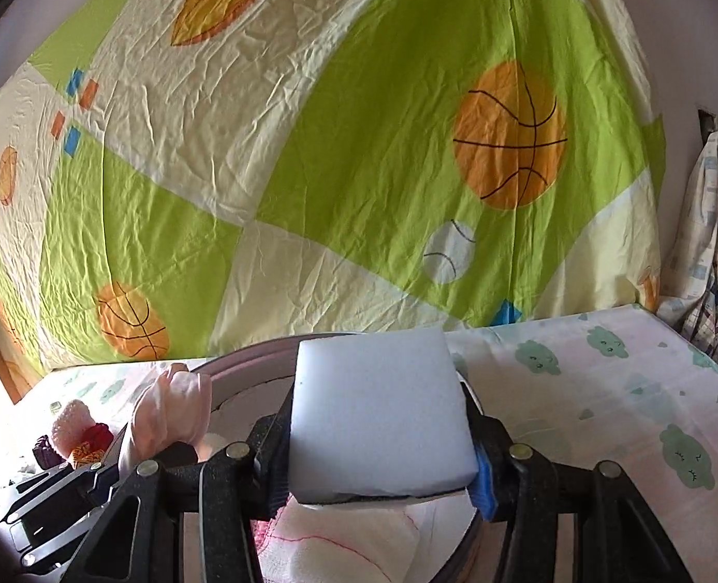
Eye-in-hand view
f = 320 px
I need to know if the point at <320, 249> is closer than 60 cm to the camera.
Yep.
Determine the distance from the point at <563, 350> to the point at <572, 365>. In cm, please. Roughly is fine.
3
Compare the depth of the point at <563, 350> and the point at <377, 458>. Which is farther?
point at <563, 350>
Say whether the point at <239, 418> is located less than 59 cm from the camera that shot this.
Yep.
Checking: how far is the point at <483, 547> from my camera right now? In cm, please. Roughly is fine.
13
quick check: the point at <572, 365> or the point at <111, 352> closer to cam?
point at <572, 365>
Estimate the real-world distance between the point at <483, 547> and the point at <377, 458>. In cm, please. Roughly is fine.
13
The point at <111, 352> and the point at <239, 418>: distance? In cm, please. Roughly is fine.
36
